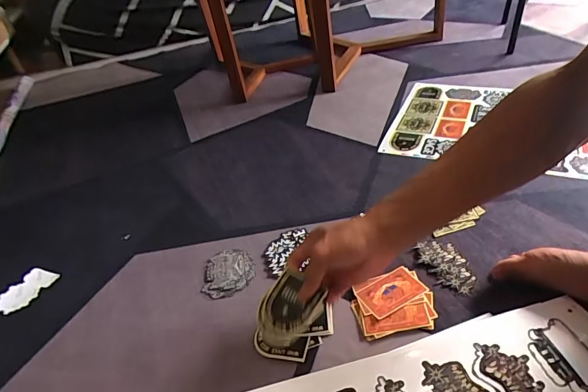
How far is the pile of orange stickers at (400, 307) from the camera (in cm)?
48.6
